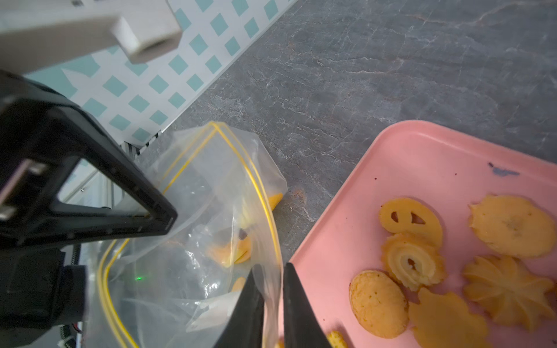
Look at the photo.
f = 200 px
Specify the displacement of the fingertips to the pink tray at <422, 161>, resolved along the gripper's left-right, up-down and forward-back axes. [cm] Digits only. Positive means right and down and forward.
[14.0, -1.1, 10.7]

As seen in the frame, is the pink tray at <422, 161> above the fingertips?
yes

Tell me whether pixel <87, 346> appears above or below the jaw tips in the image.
below

